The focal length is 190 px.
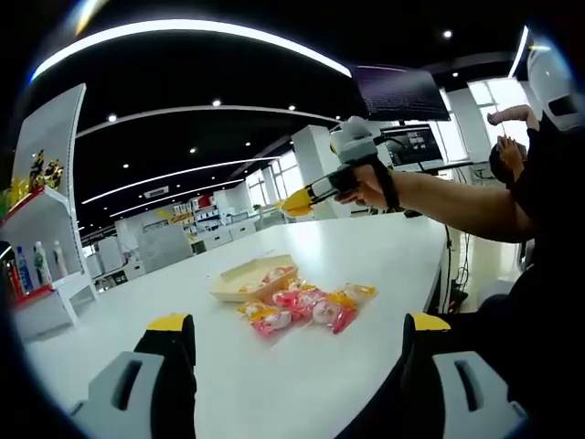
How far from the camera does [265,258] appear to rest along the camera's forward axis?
518 mm

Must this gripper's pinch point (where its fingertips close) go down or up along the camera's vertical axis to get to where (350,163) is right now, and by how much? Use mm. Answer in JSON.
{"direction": "up", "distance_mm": 143}

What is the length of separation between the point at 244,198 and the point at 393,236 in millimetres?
5547

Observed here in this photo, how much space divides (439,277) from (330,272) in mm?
226

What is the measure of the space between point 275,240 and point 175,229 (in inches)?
40.37

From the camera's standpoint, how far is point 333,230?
803mm

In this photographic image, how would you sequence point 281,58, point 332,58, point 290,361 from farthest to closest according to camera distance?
1. point 281,58
2. point 332,58
3. point 290,361

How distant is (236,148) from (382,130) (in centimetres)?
472.2

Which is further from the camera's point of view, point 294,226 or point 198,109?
point 198,109

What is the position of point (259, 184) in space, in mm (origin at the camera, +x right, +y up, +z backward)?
(-1161, 1137, -5476)

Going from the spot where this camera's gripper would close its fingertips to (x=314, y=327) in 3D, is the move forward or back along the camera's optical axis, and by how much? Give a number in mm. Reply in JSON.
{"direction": "forward", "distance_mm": 108}

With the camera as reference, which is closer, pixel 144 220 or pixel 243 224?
pixel 243 224

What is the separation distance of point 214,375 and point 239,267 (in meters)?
0.34

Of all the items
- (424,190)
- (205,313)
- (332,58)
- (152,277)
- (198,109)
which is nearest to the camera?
(424,190)

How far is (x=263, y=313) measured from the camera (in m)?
0.27

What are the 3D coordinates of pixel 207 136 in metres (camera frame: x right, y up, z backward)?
(-2.013, 1.894, -3.589)

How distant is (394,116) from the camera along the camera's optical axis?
74.2 cm

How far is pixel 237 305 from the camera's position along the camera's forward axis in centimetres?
34.8

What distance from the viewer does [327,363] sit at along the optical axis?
0.16 metres

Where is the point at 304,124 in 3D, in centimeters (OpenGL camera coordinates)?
(14.6, 250.7, -448.3)

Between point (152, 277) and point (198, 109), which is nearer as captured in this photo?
point (152, 277)

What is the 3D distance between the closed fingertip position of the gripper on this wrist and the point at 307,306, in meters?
0.15

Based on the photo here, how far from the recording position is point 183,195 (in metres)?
5.29

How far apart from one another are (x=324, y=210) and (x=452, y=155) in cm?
316.1

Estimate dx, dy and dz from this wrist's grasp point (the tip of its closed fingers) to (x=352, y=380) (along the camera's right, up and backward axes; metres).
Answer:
(0.052, -0.096, -0.006)

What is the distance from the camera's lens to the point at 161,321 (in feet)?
0.24

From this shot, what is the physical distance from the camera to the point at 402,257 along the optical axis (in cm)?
35.7
